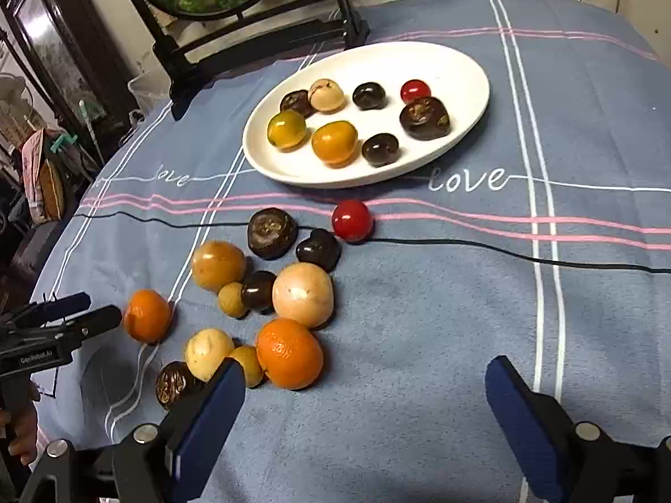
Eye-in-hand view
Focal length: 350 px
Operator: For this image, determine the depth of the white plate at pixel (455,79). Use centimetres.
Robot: 32.6 centimetres
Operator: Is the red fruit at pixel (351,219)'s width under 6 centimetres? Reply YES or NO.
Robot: YES
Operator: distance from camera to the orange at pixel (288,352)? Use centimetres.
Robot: 18.9 centimetres
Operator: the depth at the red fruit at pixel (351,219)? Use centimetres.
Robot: 24.9 centimetres
